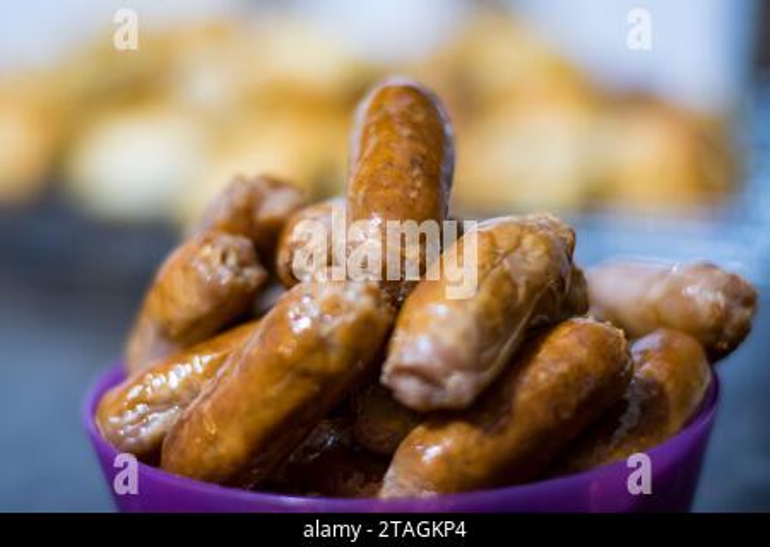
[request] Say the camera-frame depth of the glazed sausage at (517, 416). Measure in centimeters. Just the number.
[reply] 35.7
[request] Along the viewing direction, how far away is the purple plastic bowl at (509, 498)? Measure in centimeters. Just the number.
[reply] 34.5
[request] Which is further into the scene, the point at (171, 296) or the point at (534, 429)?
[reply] point at (171, 296)
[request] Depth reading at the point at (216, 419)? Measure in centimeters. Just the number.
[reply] 36.8
